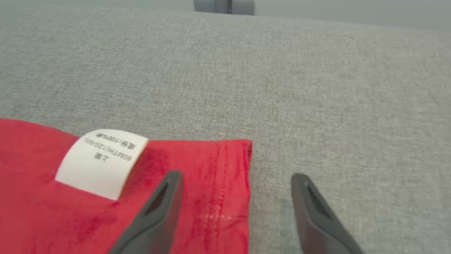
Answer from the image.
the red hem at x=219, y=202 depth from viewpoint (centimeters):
11.6
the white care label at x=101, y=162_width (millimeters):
25
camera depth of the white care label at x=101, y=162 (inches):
4.2
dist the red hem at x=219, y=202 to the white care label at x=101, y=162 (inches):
2.0
